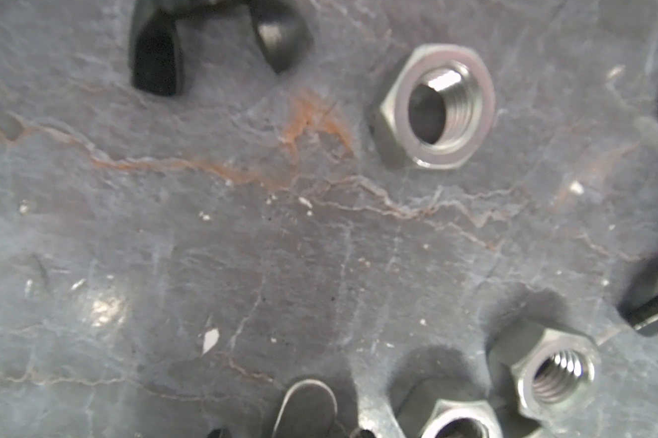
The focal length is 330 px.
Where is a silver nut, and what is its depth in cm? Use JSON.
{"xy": [432, 112], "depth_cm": 8.2}
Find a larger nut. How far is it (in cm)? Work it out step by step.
Position in the image: (532, 359)
Edges: (524, 416), (555, 326)
Apparent size = √((555 - 524)² + (416 - 326)²) = 95 px
Physical size ≈ 2.4 cm
Depth = focal length · physical size / apparent size = 330 · 2.4 / 95 = 8.3 cm
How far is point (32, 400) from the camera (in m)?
0.088
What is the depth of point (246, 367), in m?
0.091
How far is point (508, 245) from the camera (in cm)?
9.2
